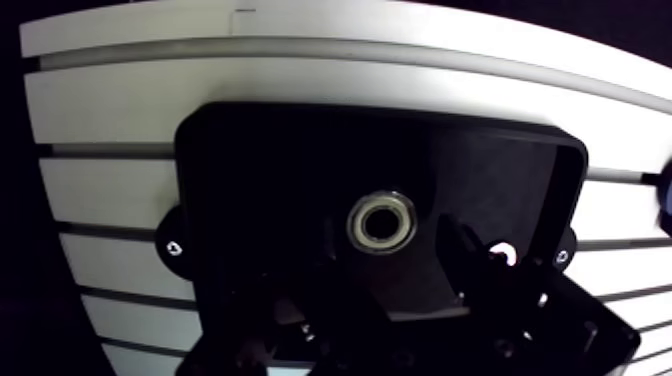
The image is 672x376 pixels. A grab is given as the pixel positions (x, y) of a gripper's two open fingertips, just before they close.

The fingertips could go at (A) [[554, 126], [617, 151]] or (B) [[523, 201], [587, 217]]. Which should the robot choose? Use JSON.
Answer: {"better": "B", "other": "finger_hits_object"}

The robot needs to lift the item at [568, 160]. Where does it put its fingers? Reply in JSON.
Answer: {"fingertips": [[506, 156], [509, 100]]}

